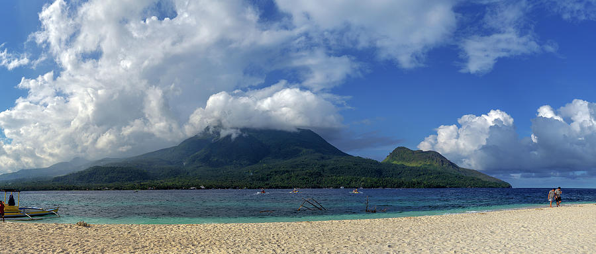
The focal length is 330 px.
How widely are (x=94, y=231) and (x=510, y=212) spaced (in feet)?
118

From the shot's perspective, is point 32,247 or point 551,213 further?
point 551,213

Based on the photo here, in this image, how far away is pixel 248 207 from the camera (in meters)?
47.8

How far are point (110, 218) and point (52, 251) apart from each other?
22.1 metres

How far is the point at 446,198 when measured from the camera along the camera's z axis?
71938 millimetres

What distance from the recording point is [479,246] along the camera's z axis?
15.0 m

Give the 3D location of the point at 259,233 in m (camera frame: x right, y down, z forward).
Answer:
(-2.35, 6.45, 20.02)

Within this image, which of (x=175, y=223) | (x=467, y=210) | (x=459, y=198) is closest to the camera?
(x=175, y=223)

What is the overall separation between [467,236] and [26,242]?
22573 mm

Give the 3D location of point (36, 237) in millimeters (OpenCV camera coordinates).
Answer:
(-14100, 5951, 17812)

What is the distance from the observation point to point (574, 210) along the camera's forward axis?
33.1 metres

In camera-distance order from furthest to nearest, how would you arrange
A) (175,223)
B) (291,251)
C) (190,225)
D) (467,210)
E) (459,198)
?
(459,198) → (467,210) → (175,223) → (190,225) → (291,251)

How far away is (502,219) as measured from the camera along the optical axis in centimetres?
2564

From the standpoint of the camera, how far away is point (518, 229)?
2003 cm

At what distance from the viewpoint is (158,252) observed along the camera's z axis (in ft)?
47.0

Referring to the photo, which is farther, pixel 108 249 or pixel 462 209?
pixel 462 209

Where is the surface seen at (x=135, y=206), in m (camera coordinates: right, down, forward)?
(-25.91, 12.61, 52.59)

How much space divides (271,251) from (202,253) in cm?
294

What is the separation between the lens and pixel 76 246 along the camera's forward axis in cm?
1541

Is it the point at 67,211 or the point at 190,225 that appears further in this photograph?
the point at 67,211

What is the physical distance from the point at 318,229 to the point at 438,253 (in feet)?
30.0

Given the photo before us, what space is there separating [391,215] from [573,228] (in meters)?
17.1

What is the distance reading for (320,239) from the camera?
17531mm
